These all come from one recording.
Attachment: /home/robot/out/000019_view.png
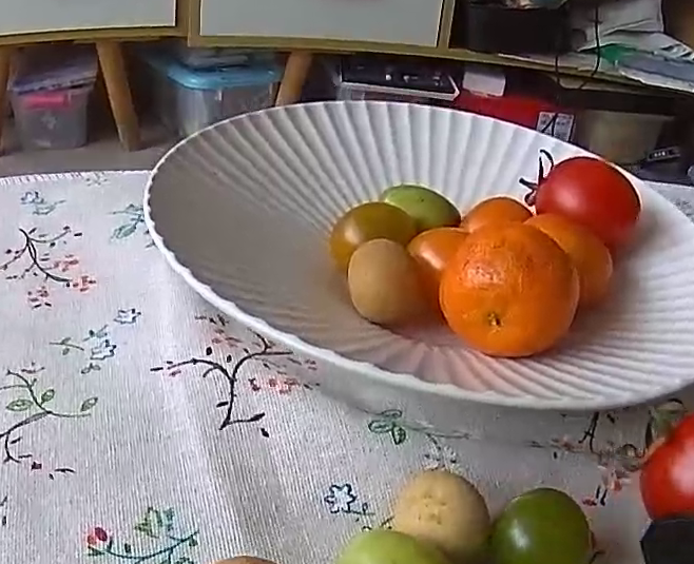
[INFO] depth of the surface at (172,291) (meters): 0.268
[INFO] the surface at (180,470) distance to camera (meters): 0.203
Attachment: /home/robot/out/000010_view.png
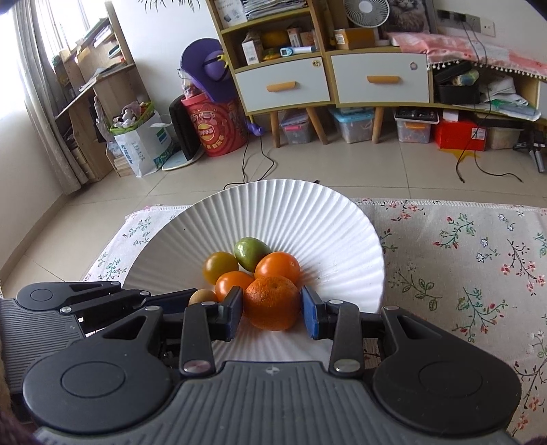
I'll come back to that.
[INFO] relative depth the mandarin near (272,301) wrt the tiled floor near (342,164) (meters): -0.750
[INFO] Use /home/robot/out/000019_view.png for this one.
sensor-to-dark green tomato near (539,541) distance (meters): 0.177
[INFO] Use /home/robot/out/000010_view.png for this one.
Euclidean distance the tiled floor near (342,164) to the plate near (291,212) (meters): 0.748
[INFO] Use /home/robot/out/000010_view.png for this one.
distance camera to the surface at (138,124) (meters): 1.158
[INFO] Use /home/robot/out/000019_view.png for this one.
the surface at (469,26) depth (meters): 1.135
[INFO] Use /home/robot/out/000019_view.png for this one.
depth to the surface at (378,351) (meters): 0.216
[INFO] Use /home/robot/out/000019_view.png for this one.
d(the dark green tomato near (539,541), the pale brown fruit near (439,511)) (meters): 0.026
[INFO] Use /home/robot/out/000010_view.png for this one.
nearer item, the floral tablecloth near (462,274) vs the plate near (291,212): floral tablecloth
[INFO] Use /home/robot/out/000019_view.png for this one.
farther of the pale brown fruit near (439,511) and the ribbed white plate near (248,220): ribbed white plate
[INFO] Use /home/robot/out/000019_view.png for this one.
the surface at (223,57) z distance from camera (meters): 1.158
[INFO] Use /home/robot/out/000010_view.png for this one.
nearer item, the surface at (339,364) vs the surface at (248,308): surface at (339,364)
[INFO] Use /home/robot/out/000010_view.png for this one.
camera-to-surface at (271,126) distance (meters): 1.036
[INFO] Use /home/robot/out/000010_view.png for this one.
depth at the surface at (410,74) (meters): 0.660
